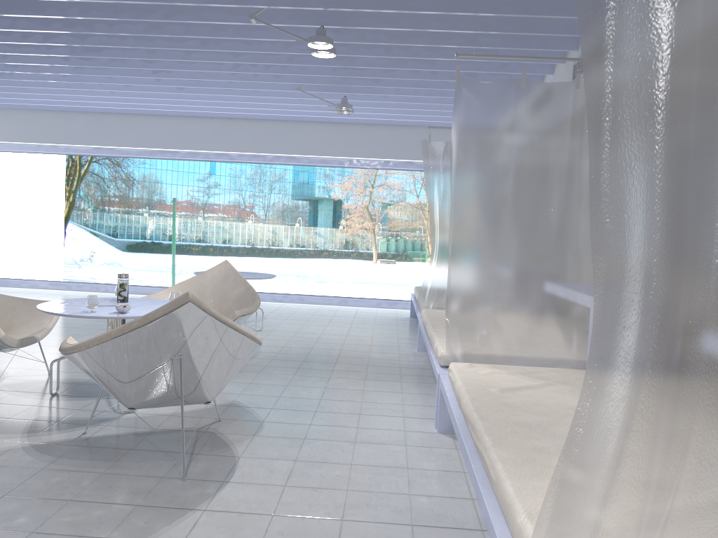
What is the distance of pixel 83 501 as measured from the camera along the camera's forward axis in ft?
7.47

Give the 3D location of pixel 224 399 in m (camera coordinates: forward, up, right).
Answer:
(3.69, -0.78, -0.80)

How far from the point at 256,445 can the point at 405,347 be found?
2.89 metres

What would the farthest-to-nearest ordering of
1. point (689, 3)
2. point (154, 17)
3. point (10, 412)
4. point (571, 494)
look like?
point (154, 17) > point (10, 412) > point (571, 494) > point (689, 3)

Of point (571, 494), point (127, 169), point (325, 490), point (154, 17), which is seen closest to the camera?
point (571, 494)

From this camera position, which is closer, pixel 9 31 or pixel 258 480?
pixel 258 480

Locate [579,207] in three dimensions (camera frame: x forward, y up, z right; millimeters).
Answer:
(3233, 323, 1146)

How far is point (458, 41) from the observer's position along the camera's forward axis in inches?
183

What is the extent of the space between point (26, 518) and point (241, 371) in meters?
2.30

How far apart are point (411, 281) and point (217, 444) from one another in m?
7.34

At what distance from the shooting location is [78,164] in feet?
33.6

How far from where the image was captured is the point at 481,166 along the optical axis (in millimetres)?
3219

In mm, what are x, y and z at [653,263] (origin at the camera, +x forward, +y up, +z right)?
(1024, 10, 485)

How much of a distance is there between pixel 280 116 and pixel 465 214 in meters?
5.51

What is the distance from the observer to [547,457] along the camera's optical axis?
1837 mm

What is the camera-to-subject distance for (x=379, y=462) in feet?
9.20

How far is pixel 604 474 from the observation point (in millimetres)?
1071

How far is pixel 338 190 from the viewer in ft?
33.0

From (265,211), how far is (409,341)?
4.90 meters

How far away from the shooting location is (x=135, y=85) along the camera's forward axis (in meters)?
6.57

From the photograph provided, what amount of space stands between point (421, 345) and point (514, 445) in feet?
11.6

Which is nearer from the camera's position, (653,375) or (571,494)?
(653,375)
